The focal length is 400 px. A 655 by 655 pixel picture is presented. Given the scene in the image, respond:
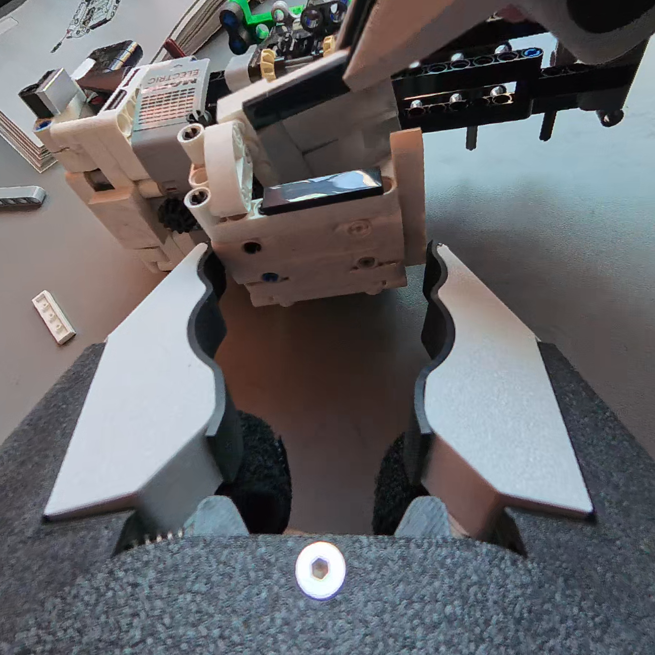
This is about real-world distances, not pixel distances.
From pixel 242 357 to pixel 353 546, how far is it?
0.422 ft

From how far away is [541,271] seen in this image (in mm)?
170

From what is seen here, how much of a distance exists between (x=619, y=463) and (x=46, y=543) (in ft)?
0.287

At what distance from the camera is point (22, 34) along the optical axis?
0.285m

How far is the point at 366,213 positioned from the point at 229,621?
89 millimetres

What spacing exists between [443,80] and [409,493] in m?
0.146

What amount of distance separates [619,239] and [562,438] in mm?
140

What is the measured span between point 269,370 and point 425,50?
0.416 ft

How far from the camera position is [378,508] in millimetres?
148

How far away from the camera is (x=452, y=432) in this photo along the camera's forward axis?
73 mm

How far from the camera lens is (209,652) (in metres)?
0.047

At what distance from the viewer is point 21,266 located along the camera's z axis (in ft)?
0.693

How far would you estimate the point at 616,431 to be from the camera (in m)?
0.074

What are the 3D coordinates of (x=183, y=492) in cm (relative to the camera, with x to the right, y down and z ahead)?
(-2.3, 2.6, 6.8)

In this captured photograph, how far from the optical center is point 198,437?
0.072m

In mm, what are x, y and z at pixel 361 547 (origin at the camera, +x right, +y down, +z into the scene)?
(4, 28, 55)

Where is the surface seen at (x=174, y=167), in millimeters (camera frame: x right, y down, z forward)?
(-50, -53, 128)

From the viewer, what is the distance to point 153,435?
0.072 meters
